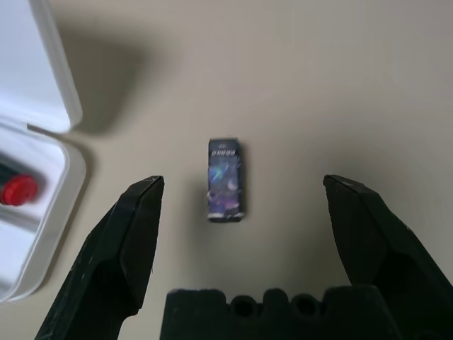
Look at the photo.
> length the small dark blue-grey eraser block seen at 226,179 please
Roughly 4.4 centimeters.
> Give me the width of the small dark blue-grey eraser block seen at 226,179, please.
Roughly 1.8 centimeters.
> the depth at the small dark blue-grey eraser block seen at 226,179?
Roughly 14.5 centimeters.
